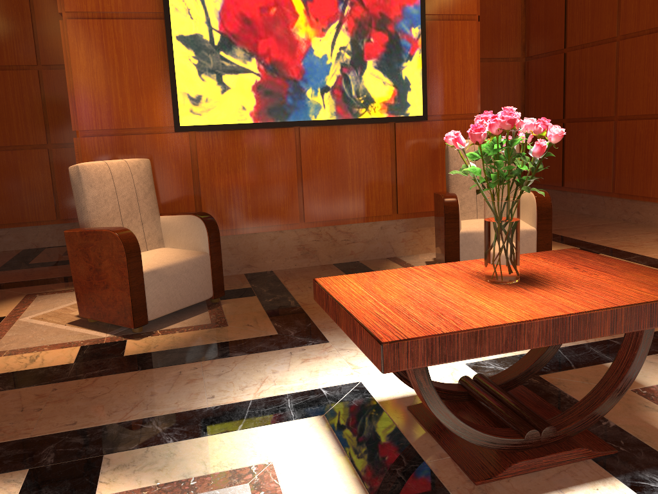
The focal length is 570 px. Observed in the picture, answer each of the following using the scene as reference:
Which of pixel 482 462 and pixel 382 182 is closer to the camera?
pixel 482 462

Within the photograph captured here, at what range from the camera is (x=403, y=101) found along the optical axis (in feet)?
15.0

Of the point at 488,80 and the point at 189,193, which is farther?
the point at 488,80

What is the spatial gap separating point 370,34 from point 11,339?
323cm

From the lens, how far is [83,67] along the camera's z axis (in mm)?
3960

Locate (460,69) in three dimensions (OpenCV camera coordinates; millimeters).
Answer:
(1091, -1286, 4728)

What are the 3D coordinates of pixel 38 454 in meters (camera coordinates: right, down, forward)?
(-1.03, 0.81, 2.02)

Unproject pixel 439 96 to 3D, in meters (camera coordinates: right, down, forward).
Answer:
(0.91, -1.06, 4.71)

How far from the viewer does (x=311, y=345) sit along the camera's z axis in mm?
2930

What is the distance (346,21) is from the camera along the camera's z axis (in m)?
4.35

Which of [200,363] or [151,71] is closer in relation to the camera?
[200,363]

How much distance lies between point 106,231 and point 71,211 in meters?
3.31

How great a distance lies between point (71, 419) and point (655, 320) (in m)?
2.13

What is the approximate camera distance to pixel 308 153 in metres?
4.48

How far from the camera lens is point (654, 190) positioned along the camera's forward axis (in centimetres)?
553

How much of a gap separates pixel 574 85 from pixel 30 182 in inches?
238

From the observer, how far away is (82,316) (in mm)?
3433

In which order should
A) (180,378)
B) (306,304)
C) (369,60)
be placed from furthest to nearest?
(369,60), (306,304), (180,378)

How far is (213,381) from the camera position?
2.55m

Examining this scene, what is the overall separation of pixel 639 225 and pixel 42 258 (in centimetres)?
592

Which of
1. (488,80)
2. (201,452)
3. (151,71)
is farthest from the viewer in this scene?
(488,80)

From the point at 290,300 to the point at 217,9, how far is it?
2138mm

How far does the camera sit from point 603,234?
17.6ft
